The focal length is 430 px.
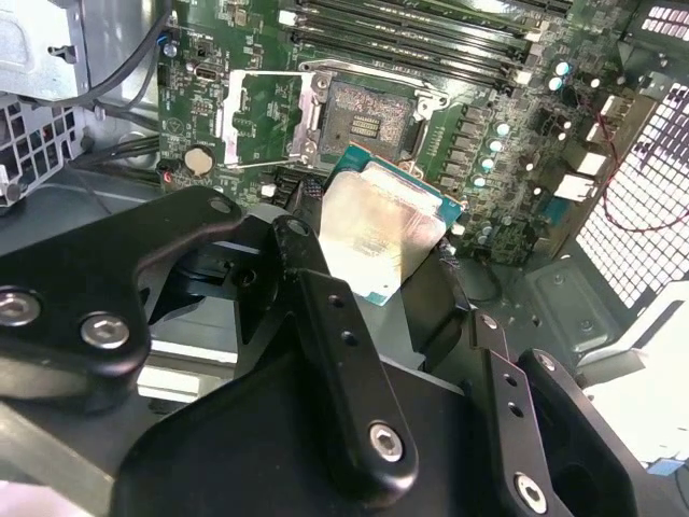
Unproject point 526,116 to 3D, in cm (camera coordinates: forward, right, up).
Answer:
(29.2, 12.7, 9.6)

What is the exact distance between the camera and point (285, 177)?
12.54 inches

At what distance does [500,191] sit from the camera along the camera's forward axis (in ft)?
1.06

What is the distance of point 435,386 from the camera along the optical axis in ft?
0.29

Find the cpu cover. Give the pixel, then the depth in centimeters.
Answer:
(264, 119), 29.7 centimeters

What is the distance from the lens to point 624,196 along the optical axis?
264 millimetres

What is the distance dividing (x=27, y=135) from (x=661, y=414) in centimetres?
41.6

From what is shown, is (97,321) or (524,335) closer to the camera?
(97,321)

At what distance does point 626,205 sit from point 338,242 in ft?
0.71

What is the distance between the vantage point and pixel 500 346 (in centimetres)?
10.9

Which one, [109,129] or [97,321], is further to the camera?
[109,129]

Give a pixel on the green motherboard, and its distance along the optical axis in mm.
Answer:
(506, 163), 312 mm

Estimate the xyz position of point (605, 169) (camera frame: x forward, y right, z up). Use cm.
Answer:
(28.3, 17.6, 5.8)

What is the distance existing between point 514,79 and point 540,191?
0.09 metres

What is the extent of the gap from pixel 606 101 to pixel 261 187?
0.24m

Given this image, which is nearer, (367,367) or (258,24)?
(367,367)

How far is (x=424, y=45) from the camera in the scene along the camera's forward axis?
26.6 cm

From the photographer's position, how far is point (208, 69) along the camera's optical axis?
26.4cm

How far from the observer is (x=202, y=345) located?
0.22 metres
